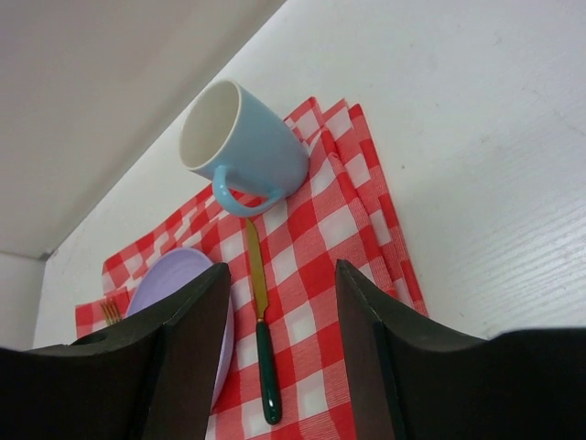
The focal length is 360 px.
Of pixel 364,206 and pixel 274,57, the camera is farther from pixel 274,57.
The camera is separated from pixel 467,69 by 27.3 cm.
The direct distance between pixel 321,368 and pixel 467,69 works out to 25.0 cm.
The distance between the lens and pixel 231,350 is 32.5 cm.
